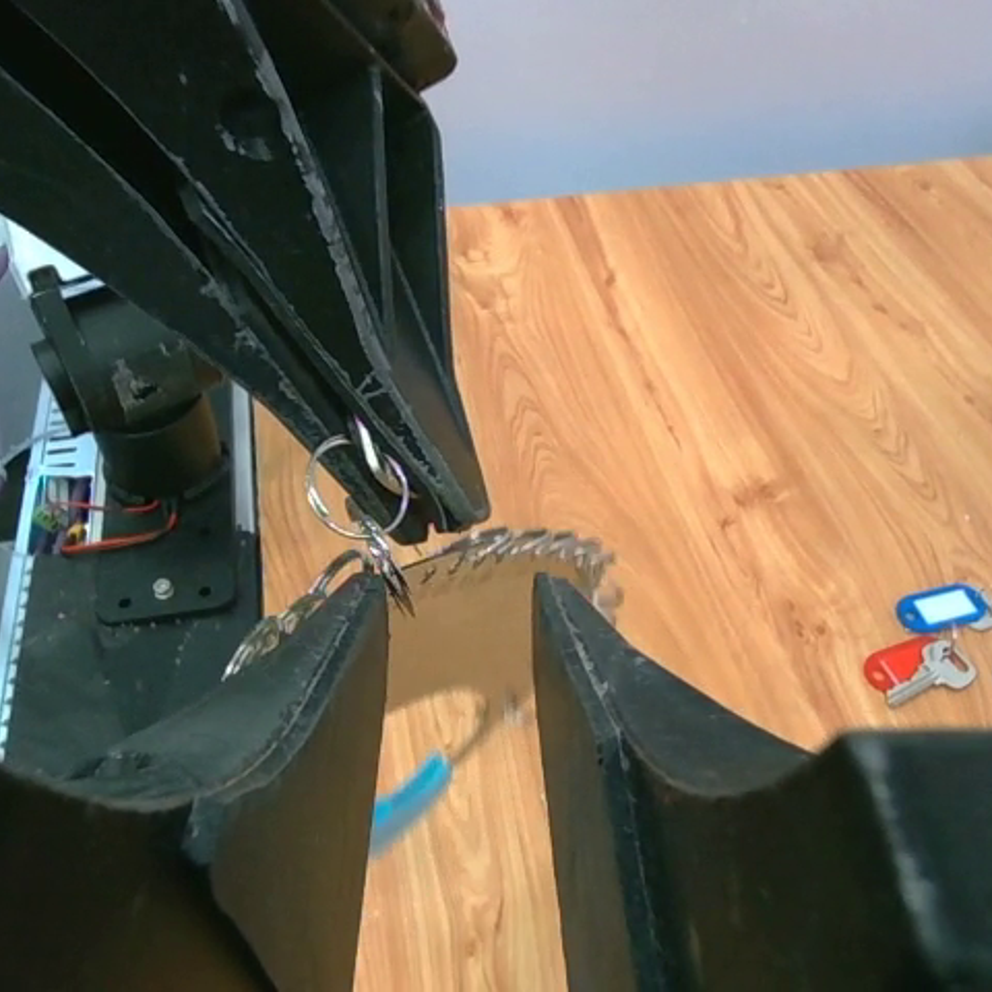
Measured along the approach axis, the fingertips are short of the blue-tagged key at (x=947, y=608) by 16.5 centimeters.
